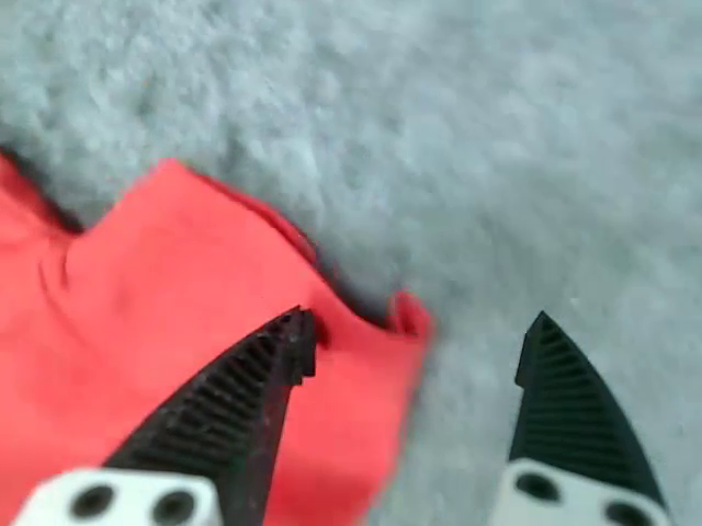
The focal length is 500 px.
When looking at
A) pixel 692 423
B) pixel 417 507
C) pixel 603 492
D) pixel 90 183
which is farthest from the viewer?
pixel 417 507

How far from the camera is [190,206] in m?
0.130

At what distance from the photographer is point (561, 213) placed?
132 millimetres

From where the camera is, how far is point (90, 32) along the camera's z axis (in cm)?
11.7

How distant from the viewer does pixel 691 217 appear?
13.0cm

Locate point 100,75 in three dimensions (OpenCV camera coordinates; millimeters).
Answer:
(-59, -44, 121)

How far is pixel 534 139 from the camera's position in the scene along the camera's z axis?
4.86 inches

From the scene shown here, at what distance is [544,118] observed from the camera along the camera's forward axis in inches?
4.76

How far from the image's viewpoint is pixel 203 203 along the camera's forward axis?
13.0cm

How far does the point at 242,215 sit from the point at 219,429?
0.193 ft

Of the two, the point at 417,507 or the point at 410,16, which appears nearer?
the point at 410,16

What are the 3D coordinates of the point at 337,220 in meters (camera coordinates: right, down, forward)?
(-0.002, -0.009, 0.135)

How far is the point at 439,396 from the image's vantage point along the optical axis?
6.38 inches

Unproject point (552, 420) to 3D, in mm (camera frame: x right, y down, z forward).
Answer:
(38, 30, 91)

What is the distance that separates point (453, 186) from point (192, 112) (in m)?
0.069

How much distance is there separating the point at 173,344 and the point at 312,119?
0.074 m

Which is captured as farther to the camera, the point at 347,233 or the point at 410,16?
the point at 347,233

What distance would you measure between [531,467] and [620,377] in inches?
3.72

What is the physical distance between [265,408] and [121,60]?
88 millimetres

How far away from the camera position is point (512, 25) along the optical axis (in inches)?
4.42

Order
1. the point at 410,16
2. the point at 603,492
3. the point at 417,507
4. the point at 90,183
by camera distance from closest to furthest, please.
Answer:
the point at 603,492
the point at 410,16
the point at 90,183
the point at 417,507

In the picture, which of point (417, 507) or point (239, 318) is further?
point (417, 507)

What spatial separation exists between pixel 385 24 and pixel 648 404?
0.140 meters
